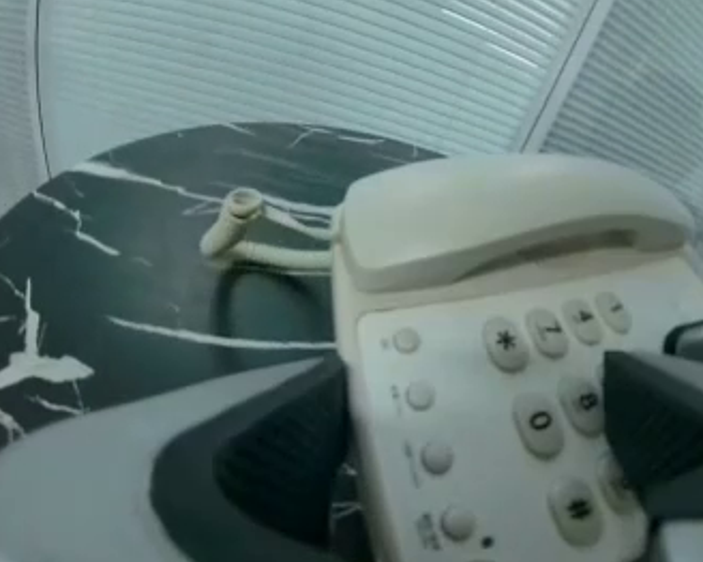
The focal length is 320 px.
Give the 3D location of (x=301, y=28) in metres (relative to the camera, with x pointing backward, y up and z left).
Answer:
(-0.476, 0.427, 0.117)

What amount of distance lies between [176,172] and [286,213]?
0.446 feet

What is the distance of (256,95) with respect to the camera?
0.571 meters

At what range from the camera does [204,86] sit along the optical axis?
56.7 centimetres

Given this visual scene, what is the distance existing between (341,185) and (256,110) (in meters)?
0.322

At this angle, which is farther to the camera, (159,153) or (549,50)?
(549,50)

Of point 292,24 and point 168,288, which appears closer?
point 168,288

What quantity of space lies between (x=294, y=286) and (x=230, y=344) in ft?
0.237

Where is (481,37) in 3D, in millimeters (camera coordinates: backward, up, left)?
(-437, 433, -209)

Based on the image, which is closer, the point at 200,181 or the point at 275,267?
the point at 275,267

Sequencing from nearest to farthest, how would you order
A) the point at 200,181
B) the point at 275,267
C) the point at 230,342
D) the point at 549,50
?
the point at 230,342, the point at 275,267, the point at 200,181, the point at 549,50

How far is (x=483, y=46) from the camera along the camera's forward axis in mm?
447

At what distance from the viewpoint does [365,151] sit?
50.6 centimetres

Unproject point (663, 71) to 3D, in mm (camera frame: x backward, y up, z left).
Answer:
(-375, 428, -644)

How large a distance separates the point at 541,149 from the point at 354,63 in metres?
0.424

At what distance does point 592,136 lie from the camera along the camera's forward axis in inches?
20.16

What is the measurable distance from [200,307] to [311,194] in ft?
0.633

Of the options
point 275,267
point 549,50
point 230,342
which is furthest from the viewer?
point 549,50

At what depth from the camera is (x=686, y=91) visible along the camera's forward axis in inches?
15.22

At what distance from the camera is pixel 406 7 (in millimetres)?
425

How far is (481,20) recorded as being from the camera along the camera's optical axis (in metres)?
0.415

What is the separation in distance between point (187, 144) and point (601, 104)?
748 millimetres

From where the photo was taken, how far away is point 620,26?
0.343 metres
